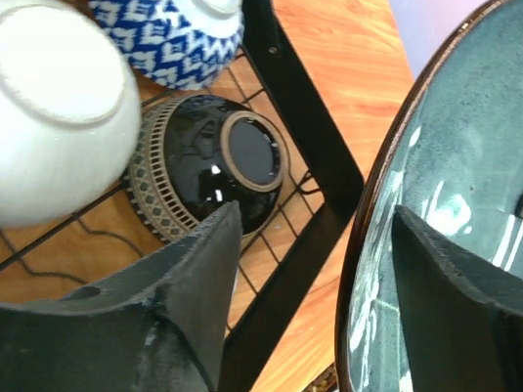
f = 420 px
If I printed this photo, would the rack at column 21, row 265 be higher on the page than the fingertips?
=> No.
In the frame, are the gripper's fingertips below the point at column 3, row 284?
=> No.
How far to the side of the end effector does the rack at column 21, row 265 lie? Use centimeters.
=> Left: 14.8cm.
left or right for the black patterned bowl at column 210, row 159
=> Left.
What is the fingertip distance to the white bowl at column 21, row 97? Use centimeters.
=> 12.4cm.
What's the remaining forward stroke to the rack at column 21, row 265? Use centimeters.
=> 1.1cm.
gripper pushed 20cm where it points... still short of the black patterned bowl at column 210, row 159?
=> No.
